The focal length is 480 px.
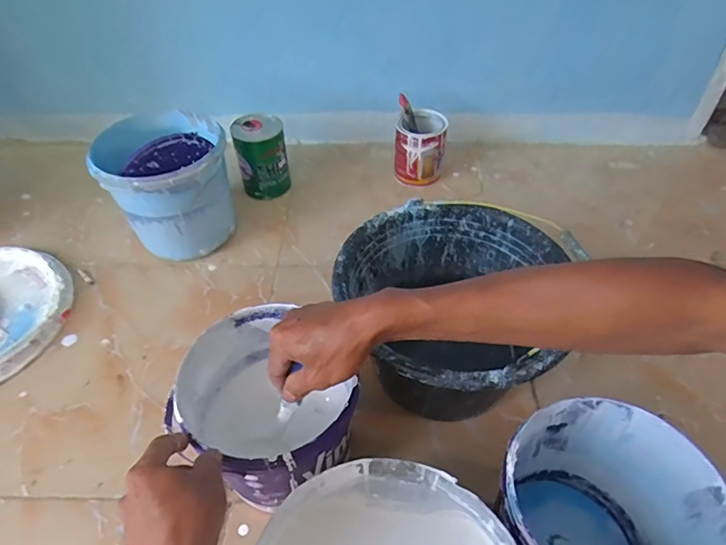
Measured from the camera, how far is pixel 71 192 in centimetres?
98.9

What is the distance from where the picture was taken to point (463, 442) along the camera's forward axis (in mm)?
643

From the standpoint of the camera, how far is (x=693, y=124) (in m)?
1.080

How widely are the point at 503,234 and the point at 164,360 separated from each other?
1.755 ft

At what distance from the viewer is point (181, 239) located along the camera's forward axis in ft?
2.654

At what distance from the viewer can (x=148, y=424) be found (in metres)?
0.648

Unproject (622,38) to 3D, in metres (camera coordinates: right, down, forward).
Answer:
(0.426, -0.384, 0.790)

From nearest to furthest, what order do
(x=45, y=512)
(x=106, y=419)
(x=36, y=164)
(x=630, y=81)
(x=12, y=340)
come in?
(x=45, y=512)
(x=106, y=419)
(x=12, y=340)
(x=630, y=81)
(x=36, y=164)

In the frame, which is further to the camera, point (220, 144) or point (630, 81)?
point (630, 81)

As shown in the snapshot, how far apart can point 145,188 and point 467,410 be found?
22.33 inches

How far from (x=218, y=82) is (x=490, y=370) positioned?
36.48 inches

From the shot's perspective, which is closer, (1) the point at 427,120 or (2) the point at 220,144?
(2) the point at 220,144

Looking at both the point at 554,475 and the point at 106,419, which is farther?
the point at 106,419

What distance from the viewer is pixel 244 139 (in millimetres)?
902

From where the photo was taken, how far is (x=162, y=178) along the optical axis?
0.722 m

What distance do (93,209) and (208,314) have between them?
386 mm

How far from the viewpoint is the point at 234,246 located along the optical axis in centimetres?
89.5

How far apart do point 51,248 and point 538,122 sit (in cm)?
104.9

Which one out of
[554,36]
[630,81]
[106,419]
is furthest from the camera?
[630,81]

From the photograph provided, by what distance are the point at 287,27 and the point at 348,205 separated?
38.7 cm

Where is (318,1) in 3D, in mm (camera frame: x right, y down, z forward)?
(-86, -518, 920)

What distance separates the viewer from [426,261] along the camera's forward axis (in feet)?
2.411

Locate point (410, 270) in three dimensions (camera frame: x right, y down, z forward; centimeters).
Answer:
(7.3, -0.4, 73.7)
